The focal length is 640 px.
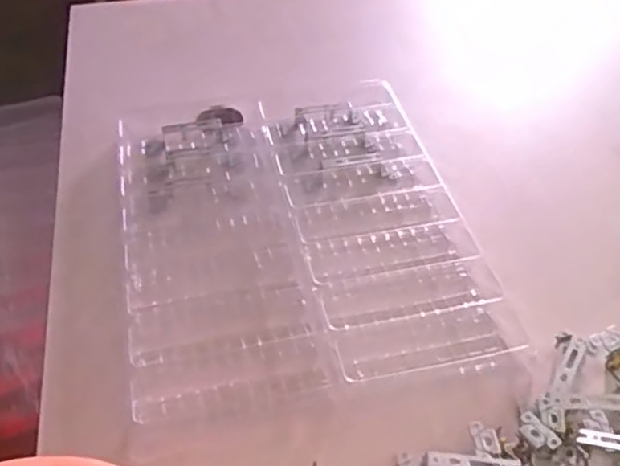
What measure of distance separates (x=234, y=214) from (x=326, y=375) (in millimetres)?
219

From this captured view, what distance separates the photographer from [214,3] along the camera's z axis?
108.9 centimetres

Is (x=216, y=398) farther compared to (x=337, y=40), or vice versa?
(x=337, y=40)

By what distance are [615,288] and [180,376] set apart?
16.87 inches

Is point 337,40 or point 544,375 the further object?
point 337,40

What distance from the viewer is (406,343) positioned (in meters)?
0.573

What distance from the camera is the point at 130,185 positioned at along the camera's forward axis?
0.735 meters

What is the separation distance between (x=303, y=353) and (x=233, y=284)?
10.7 cm

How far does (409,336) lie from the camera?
22.61 inches

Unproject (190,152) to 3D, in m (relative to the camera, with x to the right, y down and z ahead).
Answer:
(-0.140, -0.095, 0.752)

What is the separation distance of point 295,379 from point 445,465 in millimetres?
146

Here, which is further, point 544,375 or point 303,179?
point 303,179

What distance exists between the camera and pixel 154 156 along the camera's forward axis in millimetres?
761

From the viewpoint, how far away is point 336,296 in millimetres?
609

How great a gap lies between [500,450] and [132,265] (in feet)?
1.218

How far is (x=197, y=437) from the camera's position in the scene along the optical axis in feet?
1.663

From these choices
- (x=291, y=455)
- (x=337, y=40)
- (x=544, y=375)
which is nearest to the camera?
(x=291, y=455)

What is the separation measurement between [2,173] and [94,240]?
0.289m

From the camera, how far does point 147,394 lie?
530 millimetres

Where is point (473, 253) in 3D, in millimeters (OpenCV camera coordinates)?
(159, 20, 623)

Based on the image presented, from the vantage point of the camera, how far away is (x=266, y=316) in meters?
0.593

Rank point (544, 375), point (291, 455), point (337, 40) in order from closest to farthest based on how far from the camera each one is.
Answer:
point (291, 455), point (544, 375), point (337, 40)

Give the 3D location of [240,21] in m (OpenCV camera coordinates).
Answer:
(-0.119, -0.362, 1.096)
